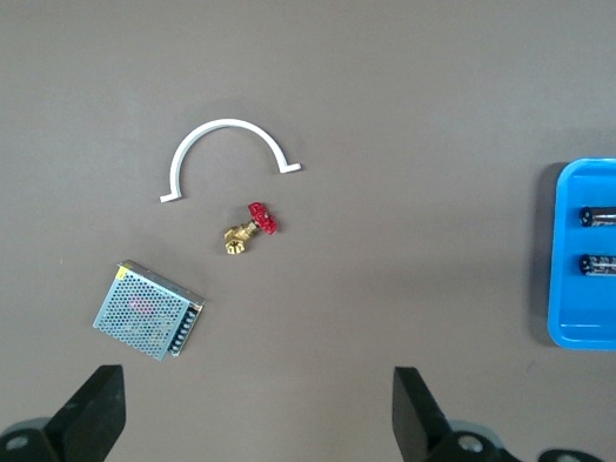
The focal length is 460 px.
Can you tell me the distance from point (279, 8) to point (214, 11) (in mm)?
90

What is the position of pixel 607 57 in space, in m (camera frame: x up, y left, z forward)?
(0.240, -0.411, 0.636)

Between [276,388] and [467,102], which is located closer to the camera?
[467,102]

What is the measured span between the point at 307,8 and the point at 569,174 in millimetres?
420

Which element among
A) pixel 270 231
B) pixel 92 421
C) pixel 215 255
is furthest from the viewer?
pixel 215 255

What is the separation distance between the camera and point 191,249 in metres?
0.658

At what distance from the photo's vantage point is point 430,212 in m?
0.656

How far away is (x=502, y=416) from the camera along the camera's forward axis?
2.272ft

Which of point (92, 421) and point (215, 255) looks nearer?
point (92, 421)

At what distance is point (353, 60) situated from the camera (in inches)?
24.82

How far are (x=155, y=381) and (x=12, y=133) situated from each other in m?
0.422

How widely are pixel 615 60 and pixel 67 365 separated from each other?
0.902m

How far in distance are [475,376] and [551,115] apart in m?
0.389

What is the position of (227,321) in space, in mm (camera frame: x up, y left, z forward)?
(-133, 119, 671)

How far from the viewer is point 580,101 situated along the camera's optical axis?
642mm

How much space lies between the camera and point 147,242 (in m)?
0.656

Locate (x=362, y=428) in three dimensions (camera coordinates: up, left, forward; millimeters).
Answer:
(-296, -81, 692)

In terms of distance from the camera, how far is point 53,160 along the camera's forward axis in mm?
640

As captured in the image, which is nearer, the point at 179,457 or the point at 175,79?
the point at 175,79

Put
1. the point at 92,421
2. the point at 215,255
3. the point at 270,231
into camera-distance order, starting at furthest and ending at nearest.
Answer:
the point at 215,255 → the point at 270,231 → the point at 92,421

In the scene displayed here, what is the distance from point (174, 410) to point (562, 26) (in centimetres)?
78.4

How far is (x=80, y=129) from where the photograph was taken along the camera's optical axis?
63.6cm

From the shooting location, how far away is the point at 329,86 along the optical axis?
634 millimetres
